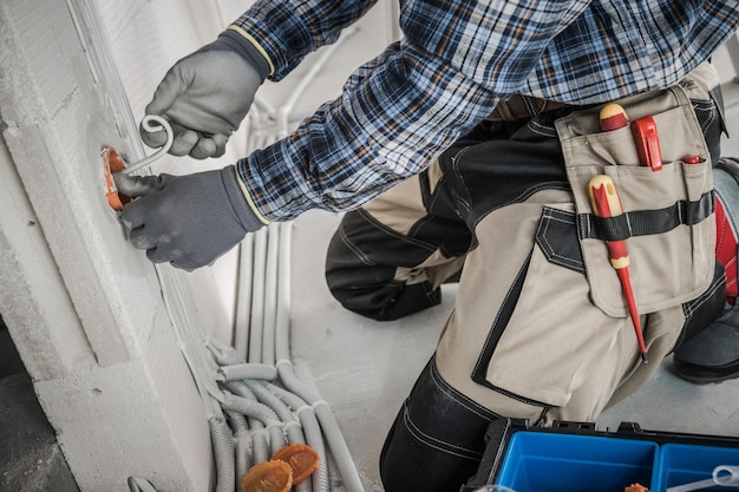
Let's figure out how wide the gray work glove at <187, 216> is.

Somewhere near 0.11 meters.

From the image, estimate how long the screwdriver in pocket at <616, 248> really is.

Best guess, 0.23 meters.

